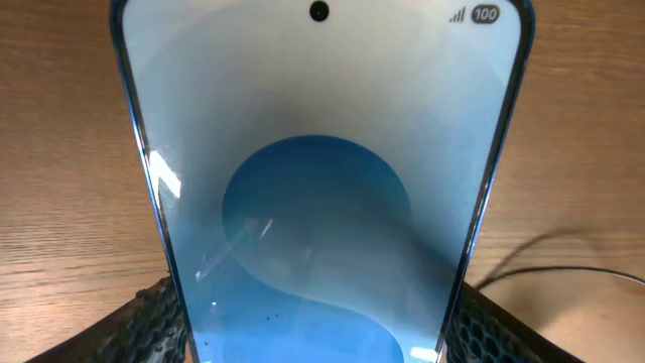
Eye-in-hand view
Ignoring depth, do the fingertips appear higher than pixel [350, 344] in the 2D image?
yes
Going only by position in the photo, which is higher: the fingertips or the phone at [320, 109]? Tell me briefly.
The phone at [320, 109] is higher in the photo.
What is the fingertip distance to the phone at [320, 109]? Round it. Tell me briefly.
roughly 6cm
